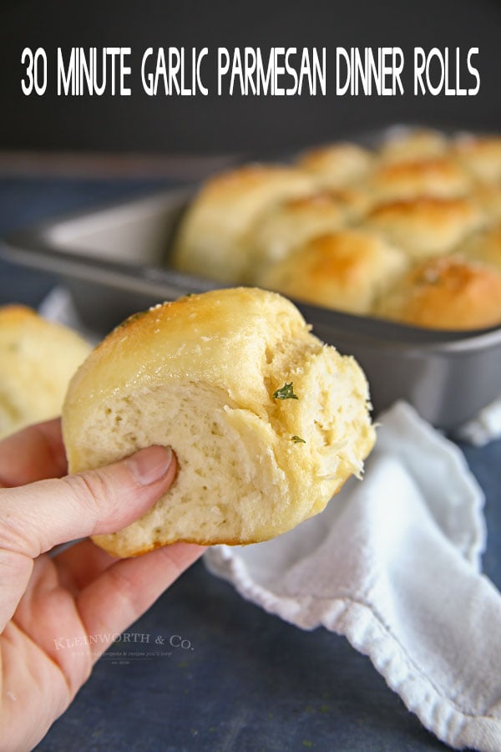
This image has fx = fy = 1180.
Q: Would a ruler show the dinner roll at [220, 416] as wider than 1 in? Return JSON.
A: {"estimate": true}
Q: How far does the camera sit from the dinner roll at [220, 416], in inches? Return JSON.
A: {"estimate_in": 10.7}
